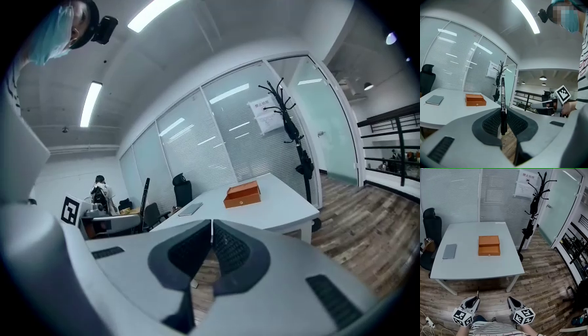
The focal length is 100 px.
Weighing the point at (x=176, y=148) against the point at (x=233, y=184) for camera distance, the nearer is the point at (x=233, y=184).
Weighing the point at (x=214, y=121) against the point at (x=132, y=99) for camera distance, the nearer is the point at (x=214, y=121).
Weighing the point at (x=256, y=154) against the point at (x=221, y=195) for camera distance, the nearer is the point at (x=221, y=195).
